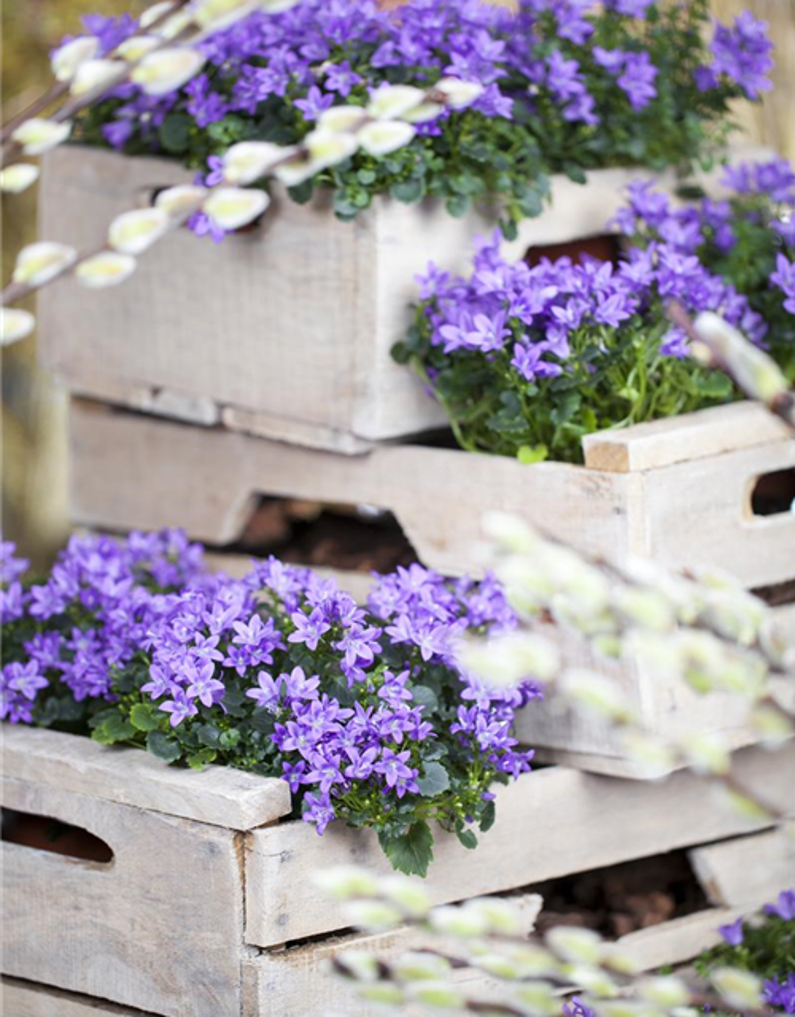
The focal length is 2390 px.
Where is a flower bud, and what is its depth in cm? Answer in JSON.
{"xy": [167, 70], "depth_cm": 75.2}
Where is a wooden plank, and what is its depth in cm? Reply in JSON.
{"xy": [376, 477], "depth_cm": 123.1}
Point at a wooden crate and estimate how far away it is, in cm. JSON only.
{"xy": [267, 304], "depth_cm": 125.3}
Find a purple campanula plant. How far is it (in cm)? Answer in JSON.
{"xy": [566, 342], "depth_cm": 112.9}
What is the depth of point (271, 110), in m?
1.22
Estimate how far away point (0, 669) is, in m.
1.15
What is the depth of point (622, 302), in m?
1.13
